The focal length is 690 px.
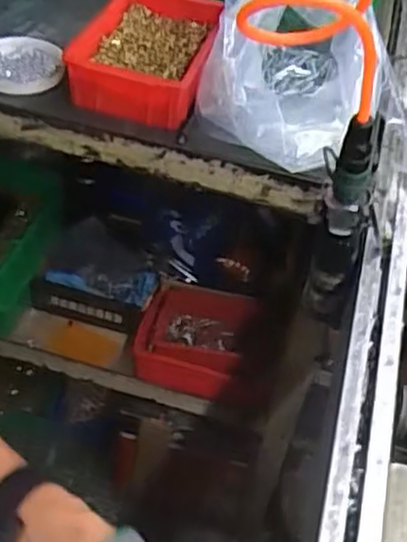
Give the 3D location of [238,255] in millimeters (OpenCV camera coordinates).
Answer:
(52, -23, 1044)

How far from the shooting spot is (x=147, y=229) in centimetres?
104.7

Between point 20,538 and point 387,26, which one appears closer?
point 20,538

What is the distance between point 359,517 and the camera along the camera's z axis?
0.468 meters

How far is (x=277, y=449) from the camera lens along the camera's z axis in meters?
0.991

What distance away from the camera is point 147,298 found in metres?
1.018

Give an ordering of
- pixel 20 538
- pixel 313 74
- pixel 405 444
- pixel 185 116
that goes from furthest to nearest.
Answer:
pixel 313 74
pixel 185 116
pixel 405 444
pixel 20 538

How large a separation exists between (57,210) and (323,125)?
474 mm

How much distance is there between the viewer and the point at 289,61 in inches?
32.85

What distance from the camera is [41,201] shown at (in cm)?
104.8

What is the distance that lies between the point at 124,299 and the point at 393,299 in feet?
1.643

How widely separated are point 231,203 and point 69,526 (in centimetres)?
73.8

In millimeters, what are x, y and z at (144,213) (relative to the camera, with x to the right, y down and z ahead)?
(-90, -88, 1042)

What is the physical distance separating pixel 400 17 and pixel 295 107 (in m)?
0.331

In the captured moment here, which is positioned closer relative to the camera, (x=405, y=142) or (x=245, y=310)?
(x=405, y=142)

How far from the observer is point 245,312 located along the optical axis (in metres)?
0.998

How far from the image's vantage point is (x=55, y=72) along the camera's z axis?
75.4cm

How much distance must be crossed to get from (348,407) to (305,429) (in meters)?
0.495

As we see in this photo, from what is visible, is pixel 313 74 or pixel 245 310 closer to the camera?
pixel 313 74

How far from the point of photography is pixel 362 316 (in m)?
0.581

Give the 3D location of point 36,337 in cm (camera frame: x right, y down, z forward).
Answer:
(-24.7, 9.8, 101.2)

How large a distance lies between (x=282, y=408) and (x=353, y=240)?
0.376 meters

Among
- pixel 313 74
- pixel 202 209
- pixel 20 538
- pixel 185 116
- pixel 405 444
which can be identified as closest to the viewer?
pixel 20 538
